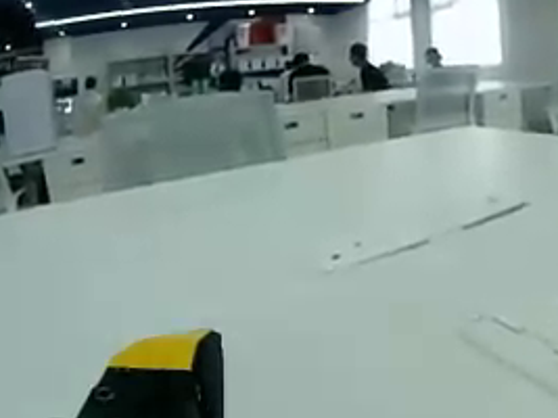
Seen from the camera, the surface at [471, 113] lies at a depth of 197cm.
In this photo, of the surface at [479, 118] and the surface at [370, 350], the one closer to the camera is the surface at [370, 350].
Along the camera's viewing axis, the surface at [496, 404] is 23cm out.
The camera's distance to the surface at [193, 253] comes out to 60cm.
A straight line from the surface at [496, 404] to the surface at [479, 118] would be 203cm long.
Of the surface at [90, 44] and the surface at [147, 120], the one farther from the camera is the surface at [90, 44].
